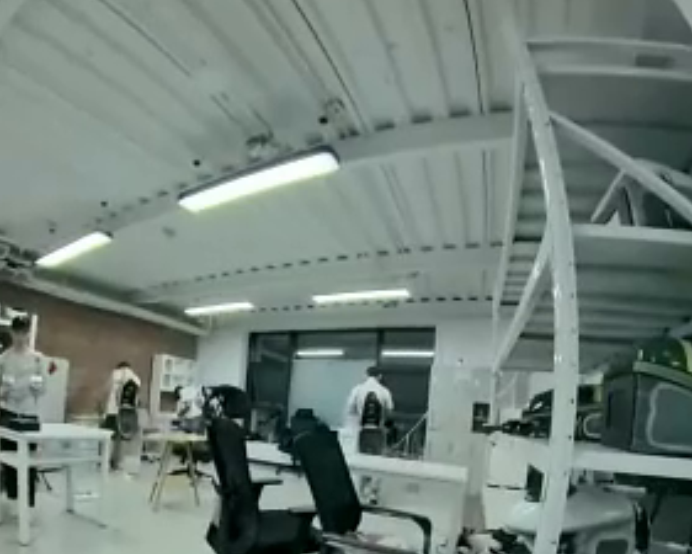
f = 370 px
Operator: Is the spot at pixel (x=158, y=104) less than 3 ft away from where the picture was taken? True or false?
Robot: false
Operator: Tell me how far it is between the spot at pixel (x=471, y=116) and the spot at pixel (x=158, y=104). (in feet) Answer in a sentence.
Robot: From the spot at pixel (x=471, y=116) to the spot at pixel (x=158, y=104) it is 6.3 ft.
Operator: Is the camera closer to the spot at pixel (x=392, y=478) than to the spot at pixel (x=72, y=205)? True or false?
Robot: true
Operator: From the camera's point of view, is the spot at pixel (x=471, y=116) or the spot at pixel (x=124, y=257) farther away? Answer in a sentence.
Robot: Out of the spot at pixel (x=124, y=257) and the spot at pixel (x=471, y=116), the one further from the camera is the spot at pixel (x=124, y=257).
